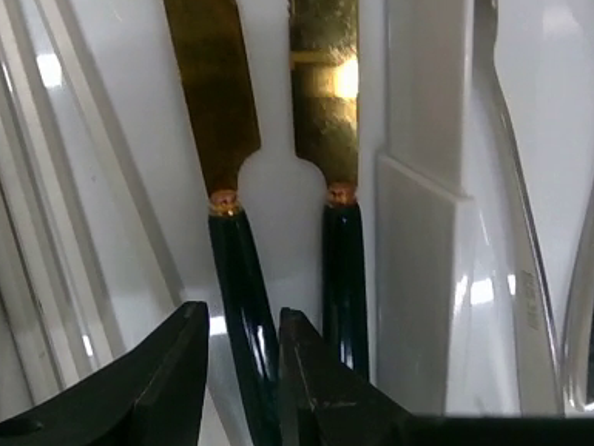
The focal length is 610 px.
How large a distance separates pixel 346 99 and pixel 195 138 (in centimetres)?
3.7

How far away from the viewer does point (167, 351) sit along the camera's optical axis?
0.108 m

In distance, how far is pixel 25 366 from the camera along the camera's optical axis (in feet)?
0.502

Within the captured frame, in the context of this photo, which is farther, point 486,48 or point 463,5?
point 486,48

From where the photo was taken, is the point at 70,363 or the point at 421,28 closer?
the point at 421,28

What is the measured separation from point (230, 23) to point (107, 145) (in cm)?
3.9

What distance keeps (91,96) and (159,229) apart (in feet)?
0.117

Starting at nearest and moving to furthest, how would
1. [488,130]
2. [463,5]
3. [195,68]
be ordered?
[463,5] < [195,68] < [488,130]

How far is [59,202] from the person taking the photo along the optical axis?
5.52 inches

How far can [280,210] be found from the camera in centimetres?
15.5

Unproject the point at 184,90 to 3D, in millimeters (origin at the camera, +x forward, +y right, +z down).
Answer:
(138, -26, -30)

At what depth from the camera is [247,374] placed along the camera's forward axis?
16.3 cm

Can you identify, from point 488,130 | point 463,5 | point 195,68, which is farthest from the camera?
point 488,130

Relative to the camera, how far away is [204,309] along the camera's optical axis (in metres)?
0.147

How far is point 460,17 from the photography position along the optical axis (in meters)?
0.113

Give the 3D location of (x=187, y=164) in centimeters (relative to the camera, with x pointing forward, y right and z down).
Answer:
(14.6, -2.7, -1.4)

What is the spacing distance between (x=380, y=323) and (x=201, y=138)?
0.070m

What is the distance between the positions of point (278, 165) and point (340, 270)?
32 millimetres

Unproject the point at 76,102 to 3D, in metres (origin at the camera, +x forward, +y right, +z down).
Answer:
(0.135, -0.050, -0.027)

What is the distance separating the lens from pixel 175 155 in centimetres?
14.5

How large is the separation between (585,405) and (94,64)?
173mm

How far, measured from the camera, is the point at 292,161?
0.497ft
